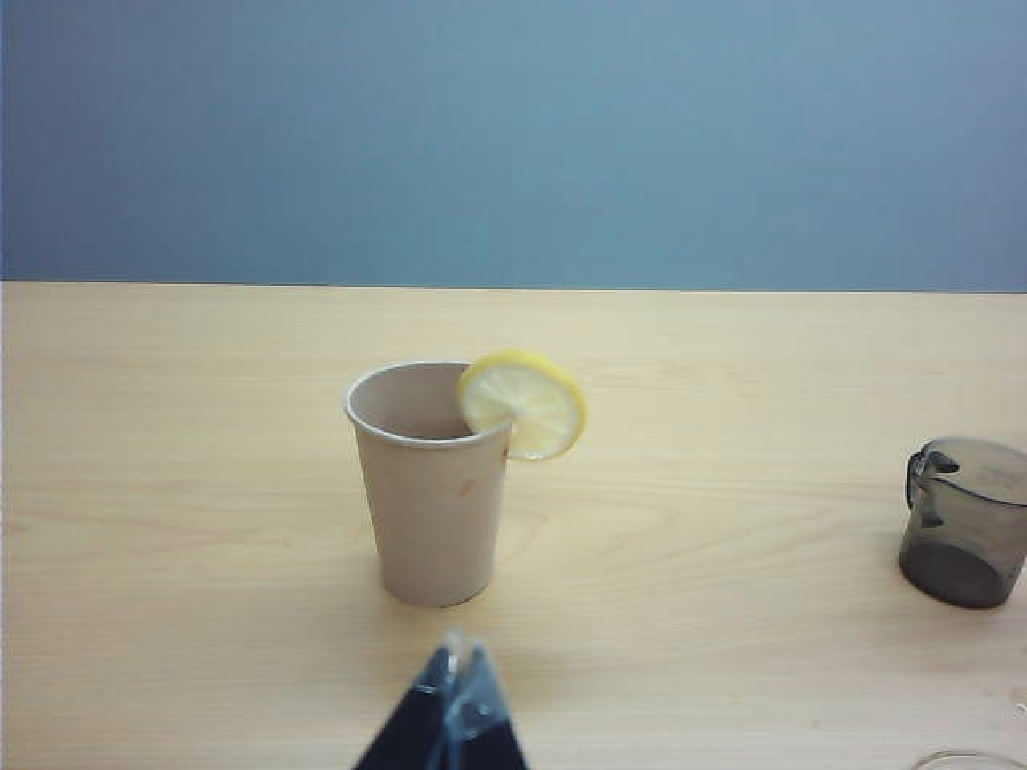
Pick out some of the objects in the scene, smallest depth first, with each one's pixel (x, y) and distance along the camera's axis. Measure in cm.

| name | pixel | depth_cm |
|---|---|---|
| beige paper cup | [434, 485] | 29.1 |
| yellow lemon slice | [544, 406] | 29.2 |
| black transparent measuring cup | [965, 541] | 33.1 |

